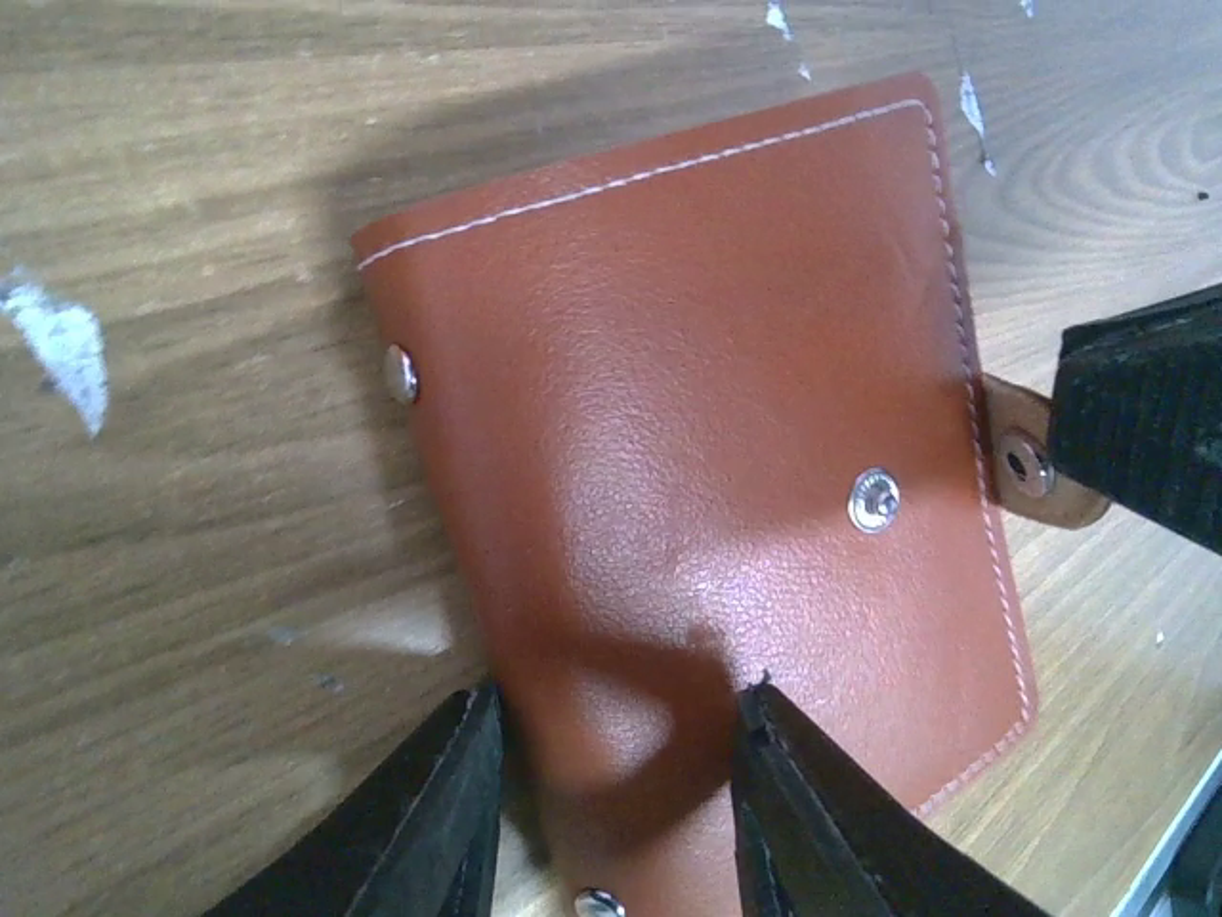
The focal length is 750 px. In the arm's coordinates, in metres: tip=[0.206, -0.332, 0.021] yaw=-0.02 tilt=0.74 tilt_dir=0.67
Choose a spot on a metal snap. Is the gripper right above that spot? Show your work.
Metal snap: pixel (875, 491)
Going straight down, the gripper lands at: (614, 735)
Offset right in the image ≈ 0.036 m
Offset up in the image ≈ 0.030 m
Image right, in the arm's axes = (cos(yaw), sin(yaw)) = (cos(-0.02), sin(-0.02)) = (1.000, -0.020)
Image up, in the arm's axes = (-sin(yaw), cos(yaw)) = (0.020, 1.000)
Move = offset right × image right + offset up × image up = 0.036 × (1.000, -0.020) + 0.030 × (0.020, 1.000) = (0.037, 0.029) m
Goal = tip + move = (0.206, -0.332) + (0.037, 0.029) = (0.243, -0.303) m
Distance to move = √(0.037² + 0.029²) = 0.047 m
Lined up (within 0.02 m)? 0.047 ≥ 0.02, so no
